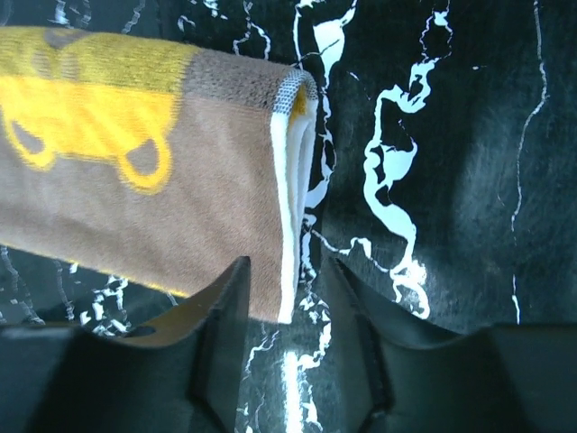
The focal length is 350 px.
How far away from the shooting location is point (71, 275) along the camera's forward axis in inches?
10.23

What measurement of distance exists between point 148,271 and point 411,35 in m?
0.179

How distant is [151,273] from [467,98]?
183mm

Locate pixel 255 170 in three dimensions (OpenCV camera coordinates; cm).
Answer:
(-1.6, -2.2, 15.6)

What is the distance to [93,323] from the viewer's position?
0.269m

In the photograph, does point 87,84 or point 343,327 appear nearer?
point 343,327

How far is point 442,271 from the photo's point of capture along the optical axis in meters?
0.171

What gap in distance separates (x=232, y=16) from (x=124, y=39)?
0.168 ft

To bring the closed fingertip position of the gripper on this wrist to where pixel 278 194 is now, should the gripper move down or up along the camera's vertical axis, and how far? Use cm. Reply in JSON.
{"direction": "up", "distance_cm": 3.1}

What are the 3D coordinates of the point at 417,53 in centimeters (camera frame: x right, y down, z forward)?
(5.3, -7.0, 14.7)

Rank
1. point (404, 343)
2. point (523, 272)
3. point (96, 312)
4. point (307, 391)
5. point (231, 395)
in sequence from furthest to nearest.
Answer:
point (96, 312)
point (307, 391)
point (523, 272)
point (231, 395)
point (404, 343)

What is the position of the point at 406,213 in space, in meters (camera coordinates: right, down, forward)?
(0.054, -0.003, 0.168)

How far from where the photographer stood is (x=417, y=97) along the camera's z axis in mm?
152

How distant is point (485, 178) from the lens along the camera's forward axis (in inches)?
6.02

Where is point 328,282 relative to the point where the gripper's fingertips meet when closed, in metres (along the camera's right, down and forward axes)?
(0.016, 0.006, -0.008)

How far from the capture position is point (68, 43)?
16.8 cm

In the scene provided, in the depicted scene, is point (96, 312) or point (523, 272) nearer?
point (523, 272)

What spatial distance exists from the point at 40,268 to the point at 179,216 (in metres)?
0.162

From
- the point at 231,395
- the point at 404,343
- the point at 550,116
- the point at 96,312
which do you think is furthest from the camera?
the point at 96,312

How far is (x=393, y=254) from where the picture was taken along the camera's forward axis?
6.95 inches

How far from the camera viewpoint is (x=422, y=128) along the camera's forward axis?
15.5cm

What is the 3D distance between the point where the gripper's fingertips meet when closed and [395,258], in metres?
0.060

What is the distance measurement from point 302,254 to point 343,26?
0.112 metres

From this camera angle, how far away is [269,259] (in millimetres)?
174

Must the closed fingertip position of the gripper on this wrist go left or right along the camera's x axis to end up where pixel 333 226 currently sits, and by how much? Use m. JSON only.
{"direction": "right", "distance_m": 0.023}

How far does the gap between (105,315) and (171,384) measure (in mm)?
245

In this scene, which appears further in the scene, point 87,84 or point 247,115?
point 87,84
